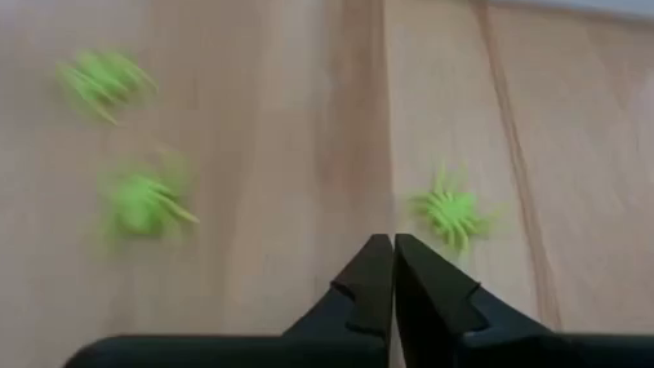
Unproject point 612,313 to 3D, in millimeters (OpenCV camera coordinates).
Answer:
(85, 38, 121)

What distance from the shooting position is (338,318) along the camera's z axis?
6.4 centimetres

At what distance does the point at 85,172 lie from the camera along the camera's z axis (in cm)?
12.7

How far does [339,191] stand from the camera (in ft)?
0.432

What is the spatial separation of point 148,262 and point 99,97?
0.061m

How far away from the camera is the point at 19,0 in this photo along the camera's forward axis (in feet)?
0.521

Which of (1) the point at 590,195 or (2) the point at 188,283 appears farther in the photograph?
(1) the point at 590,195

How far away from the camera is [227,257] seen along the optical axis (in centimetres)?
11.8

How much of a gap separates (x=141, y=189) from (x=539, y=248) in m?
0.121

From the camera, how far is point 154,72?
0.484 ft

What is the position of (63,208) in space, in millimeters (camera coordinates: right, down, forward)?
(-74, 7, 121)

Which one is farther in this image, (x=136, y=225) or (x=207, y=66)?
(x=207, y=66)

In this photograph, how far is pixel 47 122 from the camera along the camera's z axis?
0.134m

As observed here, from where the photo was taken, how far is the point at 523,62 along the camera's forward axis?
16.9 cm

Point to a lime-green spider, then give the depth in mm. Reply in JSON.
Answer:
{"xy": [455, 214], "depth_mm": 130}

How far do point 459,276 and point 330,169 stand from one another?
6.5 cm

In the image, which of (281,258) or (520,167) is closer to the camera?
(281,258)

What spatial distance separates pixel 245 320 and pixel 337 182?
0.049 m
